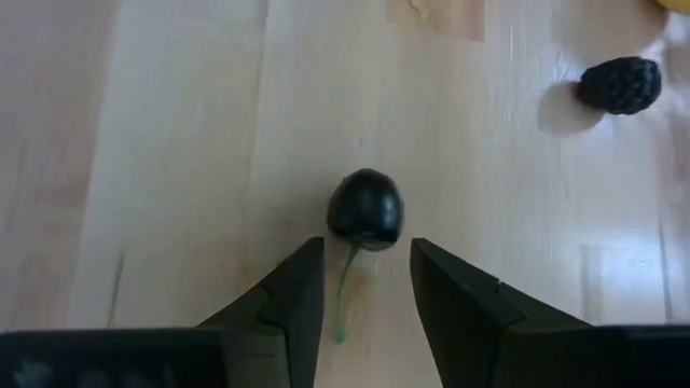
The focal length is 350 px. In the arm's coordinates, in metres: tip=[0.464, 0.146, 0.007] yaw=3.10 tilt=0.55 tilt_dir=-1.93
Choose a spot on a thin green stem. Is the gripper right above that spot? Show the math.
Thin green stem: at (341, 294)
Going straight down, the gripper lands at: (376, 252)
Offset right in the picture ≈ -0.008 m
Offset up in the picture ≈ -0.014 m
Picture right, in the arm's axes = (cos(yaw), sin(yaw)) = (cos(3.10), sin(3.10)) = (-0.999, 0.042)
Picture up, in the arm's axes = (-sin(yaw), cos(yaw)) = (-0.042, -0.999)
Move = offset right · picture right + offset up · picture up = -0.008 · (-0.999, 0.042) + (-0.014) · (-0.042, -0.999) = (0.009, 0.014) m
Target = tip + move = (0.464, 0.146) + (0.009, 0.014) = (0.473, 0.160) m
Distance to move = √(0.009² + 0.014²) = 0.017 m
Lined up (within 0.02 m)? 0.017 < 0.02, so yes
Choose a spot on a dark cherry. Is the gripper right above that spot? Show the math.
Dark cherry: at (367, 207)
Going straight down, the gripper lands at: (376, 252)
Offset right in the picture ≈ -0.005 m
Offset up in the picture ≈ 0.013 m
Picture right, in the arm's axes = (cos(yaw), sin(yaw)) = (cos(3.10), sin(3.10)) = (-0.999, 0.042)
Picture up, in the arm's axes = (-sin(yaw), cos(yaw)) = (-0.042, -0.999)
Move = offset right · picture right + offset up · picture up = -0.005 · (-0.999, 0.042) + 0.013 · (-0.042, -0.999) = (0.004, -0.013) m
Target = tip + move = (0.464, 0.146) + (0.004, -0.013) = (0.468, 0.133) m
Distance to move = √(0.004² + (-0.013)²) = 0.014 m
Lined up (within 0.02 m)? 0.014 < 0.02, so yes
